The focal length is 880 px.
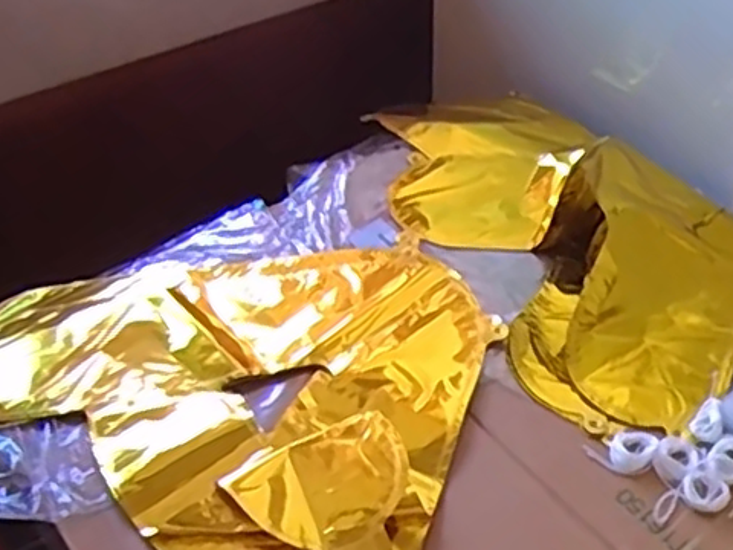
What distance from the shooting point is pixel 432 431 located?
58.9 cm

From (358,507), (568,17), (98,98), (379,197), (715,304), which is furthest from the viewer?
(568,17)

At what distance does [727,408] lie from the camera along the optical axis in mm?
570

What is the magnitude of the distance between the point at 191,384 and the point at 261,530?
13.0 cm

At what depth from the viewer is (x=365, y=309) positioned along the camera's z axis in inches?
26.02

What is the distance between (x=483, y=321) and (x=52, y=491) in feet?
1.030

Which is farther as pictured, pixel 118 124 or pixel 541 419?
pixel 118 124

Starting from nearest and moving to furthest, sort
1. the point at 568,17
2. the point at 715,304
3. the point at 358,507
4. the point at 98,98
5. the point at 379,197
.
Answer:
the point at 358,507 → the point at 715,304 → the point at 379,197 → the point at 98,98 → the point at 568,17

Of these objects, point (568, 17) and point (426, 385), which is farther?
point (568, 17)

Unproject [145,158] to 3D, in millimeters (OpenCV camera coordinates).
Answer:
(-281, -149, 1129)

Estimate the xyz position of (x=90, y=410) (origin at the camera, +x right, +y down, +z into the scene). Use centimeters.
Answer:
(-18.7, 9.2, 60.4)

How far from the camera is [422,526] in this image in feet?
1.731

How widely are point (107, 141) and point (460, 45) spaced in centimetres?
47.0

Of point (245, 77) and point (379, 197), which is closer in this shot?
point (379, 197)

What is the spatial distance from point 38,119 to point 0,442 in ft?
1.777

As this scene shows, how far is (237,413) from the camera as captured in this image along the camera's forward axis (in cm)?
60.0

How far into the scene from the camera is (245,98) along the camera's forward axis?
114.2cm

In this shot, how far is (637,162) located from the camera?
73.8 cm

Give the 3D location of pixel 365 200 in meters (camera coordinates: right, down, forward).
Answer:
(-0.001, -0.065, 0.766)

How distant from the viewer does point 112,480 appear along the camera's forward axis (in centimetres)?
56.9

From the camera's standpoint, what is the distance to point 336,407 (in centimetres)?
60.4

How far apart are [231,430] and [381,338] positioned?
0.127 meters

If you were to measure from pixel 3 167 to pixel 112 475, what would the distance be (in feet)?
1.951
